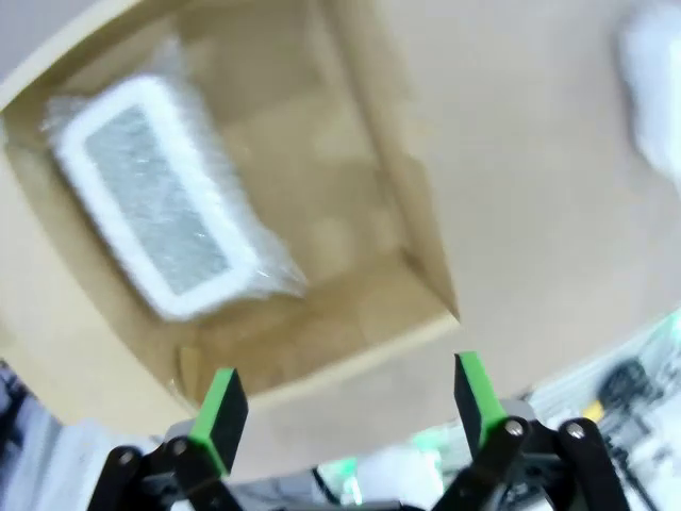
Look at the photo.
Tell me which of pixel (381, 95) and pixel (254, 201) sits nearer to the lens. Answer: pixel (381, 95)
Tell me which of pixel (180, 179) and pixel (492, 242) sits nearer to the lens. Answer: pixel (180, 179)
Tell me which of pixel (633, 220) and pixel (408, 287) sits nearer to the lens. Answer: pixel (408, 287)
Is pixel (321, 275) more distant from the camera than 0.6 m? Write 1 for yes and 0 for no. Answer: 0
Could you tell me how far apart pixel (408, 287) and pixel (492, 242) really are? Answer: 0.098 m
